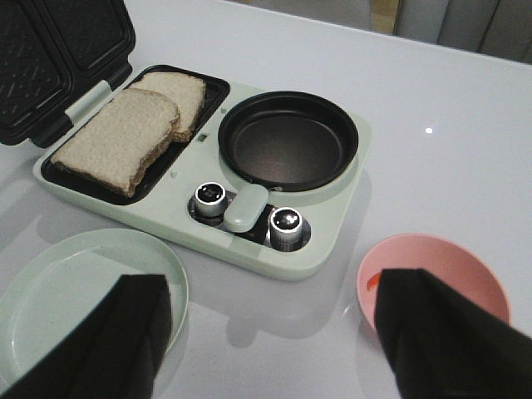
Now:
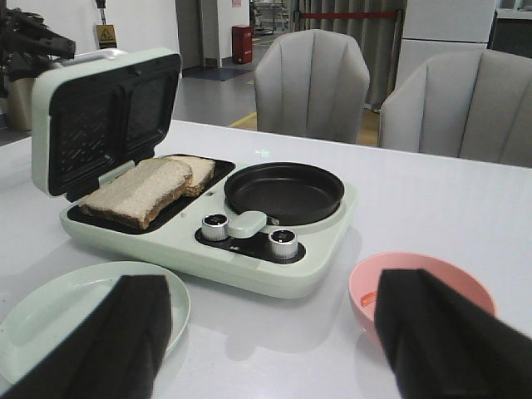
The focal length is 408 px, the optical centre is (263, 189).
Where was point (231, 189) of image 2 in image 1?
[225, 137]
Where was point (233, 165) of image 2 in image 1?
[228, 87]
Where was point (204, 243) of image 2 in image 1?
[199, 219]
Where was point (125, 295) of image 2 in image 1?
on the gripper
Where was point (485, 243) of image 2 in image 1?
[504, 189]
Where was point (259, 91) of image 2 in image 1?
out of view
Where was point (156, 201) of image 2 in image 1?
[140, 161]
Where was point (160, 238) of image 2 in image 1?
[150, 210]
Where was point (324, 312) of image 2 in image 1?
[327, 287]
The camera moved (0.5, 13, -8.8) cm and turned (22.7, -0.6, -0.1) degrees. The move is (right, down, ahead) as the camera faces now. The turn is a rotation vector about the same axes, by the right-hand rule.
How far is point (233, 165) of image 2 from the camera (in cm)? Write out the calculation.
Same point in image 1: (228, 87)
Lens distortion: small
With the camera's turn undone = (228, 87) rotated by (-22.7, 0.6, 0.1) degrees = (233, 251)
Parallax in y = 251 − 165 = 86 px
Pixels from centre = 251 − 189 = 62 px
Depth = (focal length × move down − pixels from centre × move ahead) ÷ parallax = (408 × 13 − 62 × (-8.8)) ÷ 86 = (5304 − (-545.6)) ÷ 86 = 5849.6 ÷ 86 = 68.0 cm
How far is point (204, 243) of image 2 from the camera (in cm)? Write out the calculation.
Same point in image 1: (199, 219)
Lens distortion: small
With the camera's turn undone = (199, 219) rotated by (-22.7, 0.6, 0.1) degrees = (196, 396)
Parallax in y = 396 − 243 = 153 px
Pixels from centre = 396 − 189 = 207 px
Depth = (focal length × move down − pixels from centre × move ahead) ÷ parallax = (408 × 13 − 207 × (-8.8)) ÷ 153 = (5304 − (-1821.6)) ÷ 153 = 7125.6 ÷ 153 = 46.6 cm
